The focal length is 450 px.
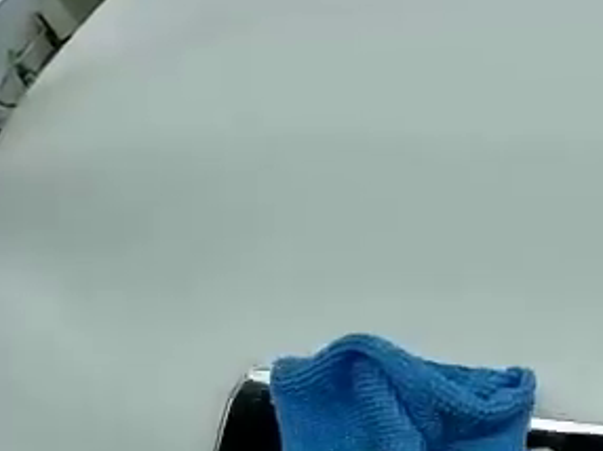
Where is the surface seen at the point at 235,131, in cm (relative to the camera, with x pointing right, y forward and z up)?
(-4.0, 25.4, 5.5)

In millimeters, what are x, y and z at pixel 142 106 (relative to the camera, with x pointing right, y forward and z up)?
(-129, 328, 95)

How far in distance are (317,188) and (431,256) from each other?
65 mm

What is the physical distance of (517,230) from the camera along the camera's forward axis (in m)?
0.151

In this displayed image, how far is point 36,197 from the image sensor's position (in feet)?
1.126

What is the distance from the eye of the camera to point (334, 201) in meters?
0.195

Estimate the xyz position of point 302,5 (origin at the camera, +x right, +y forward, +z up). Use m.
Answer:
(-0.006, 0.316, 0.172)

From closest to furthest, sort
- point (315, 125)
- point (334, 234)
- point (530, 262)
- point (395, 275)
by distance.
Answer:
point (530, 262), point (395, 275), point (334, 234), point (315, 125)

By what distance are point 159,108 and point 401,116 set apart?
0.192 meters

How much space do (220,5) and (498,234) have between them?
1.155 feet

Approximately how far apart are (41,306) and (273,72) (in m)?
0.215

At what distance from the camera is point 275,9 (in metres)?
0.330

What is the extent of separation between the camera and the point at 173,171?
0.259m

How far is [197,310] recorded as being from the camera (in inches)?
7.70

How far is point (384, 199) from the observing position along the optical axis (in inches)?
7.25

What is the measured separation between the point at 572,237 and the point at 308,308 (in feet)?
0.344

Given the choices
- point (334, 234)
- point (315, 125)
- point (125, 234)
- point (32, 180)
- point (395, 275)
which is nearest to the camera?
point (395, 275)

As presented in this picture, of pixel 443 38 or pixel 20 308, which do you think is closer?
pixel 443 38

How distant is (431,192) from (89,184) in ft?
0.811

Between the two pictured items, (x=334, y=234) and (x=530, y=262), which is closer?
(x=530, y=262)

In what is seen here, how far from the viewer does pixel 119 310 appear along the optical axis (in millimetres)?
219

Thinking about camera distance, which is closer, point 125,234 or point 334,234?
point 334,234

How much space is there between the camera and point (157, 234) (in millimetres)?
235
